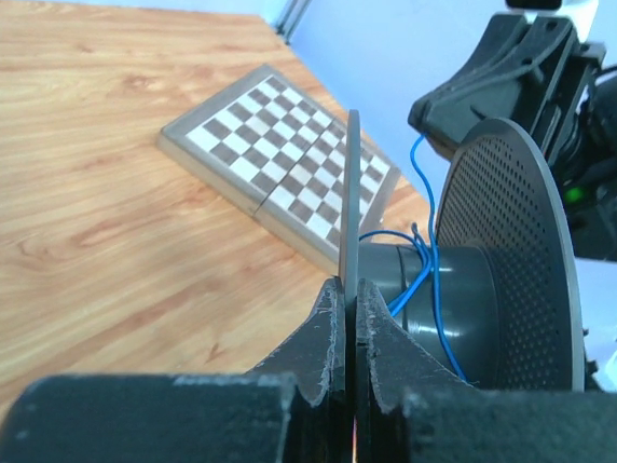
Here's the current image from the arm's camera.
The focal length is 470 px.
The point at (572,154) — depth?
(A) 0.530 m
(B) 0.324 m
B
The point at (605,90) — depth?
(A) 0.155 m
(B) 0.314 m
B
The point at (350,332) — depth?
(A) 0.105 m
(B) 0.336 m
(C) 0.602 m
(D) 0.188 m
A
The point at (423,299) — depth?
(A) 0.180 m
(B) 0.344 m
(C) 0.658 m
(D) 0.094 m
A
